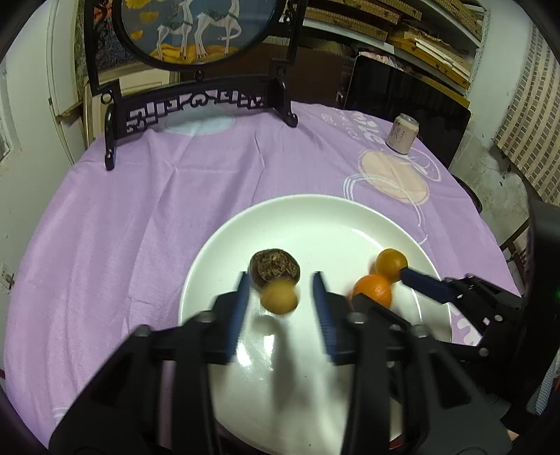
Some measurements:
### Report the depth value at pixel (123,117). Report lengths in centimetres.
I'd estimate 27.9 cm.

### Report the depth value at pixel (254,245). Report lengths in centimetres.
I'd estimate 20.4 cm.

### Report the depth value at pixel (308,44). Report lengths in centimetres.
I'd estimate 83.5 cm.

